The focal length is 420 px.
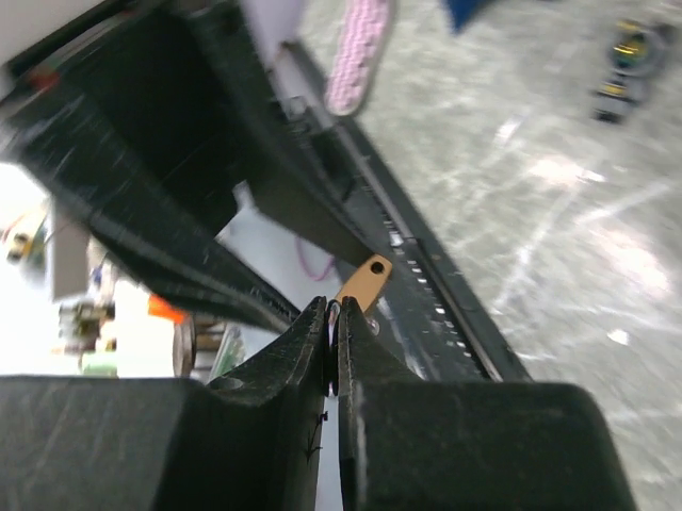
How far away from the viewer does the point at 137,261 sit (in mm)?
156

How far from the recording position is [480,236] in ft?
1.200

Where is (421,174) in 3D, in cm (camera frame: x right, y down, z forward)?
(7.5, -8.2, 43.4)

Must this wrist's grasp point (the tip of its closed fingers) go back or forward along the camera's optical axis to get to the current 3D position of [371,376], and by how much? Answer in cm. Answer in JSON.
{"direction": "back", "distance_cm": 6.9}

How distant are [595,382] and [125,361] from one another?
101.82 inches

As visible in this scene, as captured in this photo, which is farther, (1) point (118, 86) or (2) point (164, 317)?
(2) point (164, 317)

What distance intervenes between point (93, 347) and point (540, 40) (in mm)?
2749

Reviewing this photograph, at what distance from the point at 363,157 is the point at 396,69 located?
109 mm

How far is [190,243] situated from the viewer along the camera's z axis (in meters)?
0.136

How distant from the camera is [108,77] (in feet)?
0.391

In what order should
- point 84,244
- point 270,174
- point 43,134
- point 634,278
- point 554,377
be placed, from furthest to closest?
point 84,244 → point 554,377 → point 634,278 → point 270,174 → point 43,134

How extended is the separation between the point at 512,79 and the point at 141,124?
30.8 cm

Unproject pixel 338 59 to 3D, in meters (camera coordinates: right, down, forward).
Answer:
(-0.015, -0.260, 0.558)

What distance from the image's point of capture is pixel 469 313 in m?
0.387

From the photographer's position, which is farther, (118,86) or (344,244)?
(344,244)

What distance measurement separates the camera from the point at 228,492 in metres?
0.047

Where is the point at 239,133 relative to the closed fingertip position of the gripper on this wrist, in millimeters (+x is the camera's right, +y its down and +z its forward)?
(-35, -62, 3)

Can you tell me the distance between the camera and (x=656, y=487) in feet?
0.805

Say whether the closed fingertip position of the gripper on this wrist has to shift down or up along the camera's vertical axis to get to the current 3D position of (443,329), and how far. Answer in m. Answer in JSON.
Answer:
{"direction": "down", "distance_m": 0.054}

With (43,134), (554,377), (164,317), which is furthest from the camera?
(164,317)

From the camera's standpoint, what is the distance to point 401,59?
470mm

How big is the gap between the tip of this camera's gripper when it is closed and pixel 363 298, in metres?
0.015

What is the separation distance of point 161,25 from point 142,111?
0.027 metres

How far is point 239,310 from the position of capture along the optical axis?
0.172m

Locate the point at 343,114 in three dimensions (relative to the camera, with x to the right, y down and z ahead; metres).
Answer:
(-0.007, -0.181, 0.546)

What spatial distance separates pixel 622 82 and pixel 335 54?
1.427 feet
